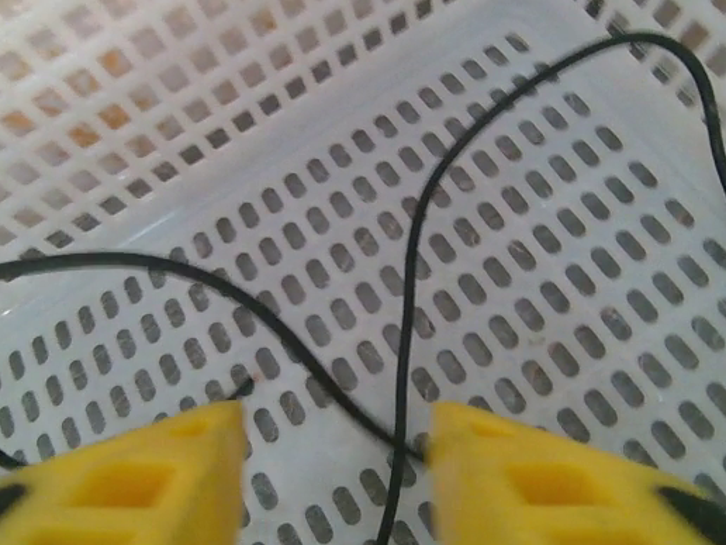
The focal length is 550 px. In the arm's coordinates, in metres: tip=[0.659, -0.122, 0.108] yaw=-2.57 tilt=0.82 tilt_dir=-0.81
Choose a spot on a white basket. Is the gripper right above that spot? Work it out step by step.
White basket: pixel (224, 73)
Going straight down, the gripper lands at: (387, 425)
Offset right in the image ~ -0.045 m
Offset up in the image ~ 0.105 m
Image right, in the arm's axes = (cos(yaw), sin(yaw)) = (cos(-2.57), sin(-2.57)) = (-0.841, -0.541)
Image up, in the arm's axes = (-sin(yaw), cos(yaw)) = (0.541, -0.841)
Move = offset right * image right + offset up * image up = -0.045 * (-0.841, -0.541) + 0.105 * (0.541, -0.841) = (0.095, -0.064) m
Goal = tip + move = (0.659, -0.122) + (0.095, -0.064) = (0.754, -0.186) m
Length of the move = sqrt(0.095**2 + (-0.064)**2) = 0.115 m
Lined up (within 0.02 m)? 0.115 >= 0.02, so no
